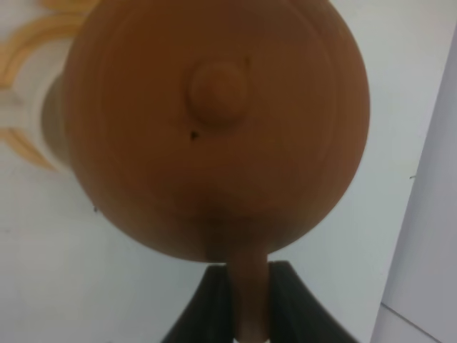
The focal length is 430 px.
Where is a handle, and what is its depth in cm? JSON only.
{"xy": [11, 106], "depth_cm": 18.2}
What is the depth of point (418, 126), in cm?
43.9
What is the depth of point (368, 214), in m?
0.437
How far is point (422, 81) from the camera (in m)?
0.415
